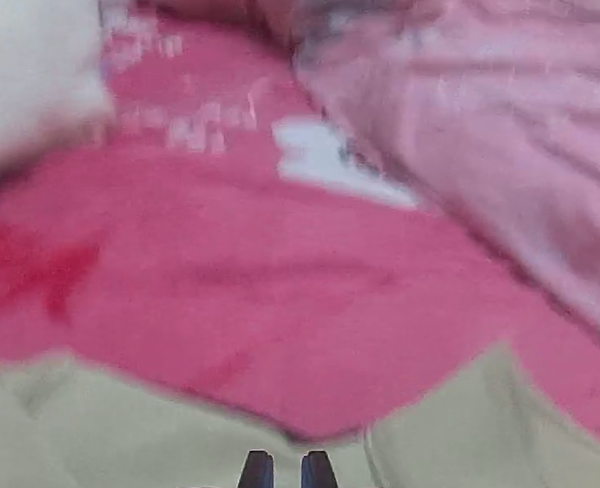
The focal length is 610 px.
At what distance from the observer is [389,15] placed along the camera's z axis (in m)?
0.589

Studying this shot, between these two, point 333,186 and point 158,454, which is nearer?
point 158,454

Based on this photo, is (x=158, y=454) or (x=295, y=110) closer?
(x=158, y=454)

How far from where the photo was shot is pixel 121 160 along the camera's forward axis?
0.424m

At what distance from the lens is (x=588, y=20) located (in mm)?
507

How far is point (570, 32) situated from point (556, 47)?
3.7 cm

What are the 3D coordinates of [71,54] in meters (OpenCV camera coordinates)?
(-0.156, -0.136, 0.393)

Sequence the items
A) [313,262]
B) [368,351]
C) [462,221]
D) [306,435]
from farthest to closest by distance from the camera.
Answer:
[462,221]
[313,262]
[368,351]
[306,435]

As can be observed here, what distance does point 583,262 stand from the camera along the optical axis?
335mm

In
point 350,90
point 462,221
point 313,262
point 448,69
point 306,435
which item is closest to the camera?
point 306,435

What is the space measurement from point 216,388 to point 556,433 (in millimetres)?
135

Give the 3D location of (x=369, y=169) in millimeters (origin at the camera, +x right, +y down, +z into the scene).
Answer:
(55, -59, 480)

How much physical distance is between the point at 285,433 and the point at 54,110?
10.95 inches

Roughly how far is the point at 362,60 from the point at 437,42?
0.083m

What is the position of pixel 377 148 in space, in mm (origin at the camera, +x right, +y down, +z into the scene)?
(64, -80, 501)

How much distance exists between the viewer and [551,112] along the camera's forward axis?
422 mm

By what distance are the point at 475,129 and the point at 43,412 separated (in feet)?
1.165

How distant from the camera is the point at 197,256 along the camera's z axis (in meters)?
0.325

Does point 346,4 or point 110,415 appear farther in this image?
point 346,4

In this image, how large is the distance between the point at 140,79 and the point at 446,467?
20.22 inches

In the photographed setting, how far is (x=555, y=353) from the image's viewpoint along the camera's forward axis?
29.4 cm

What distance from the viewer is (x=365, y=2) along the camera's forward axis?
613mm

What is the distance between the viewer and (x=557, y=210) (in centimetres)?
35.8
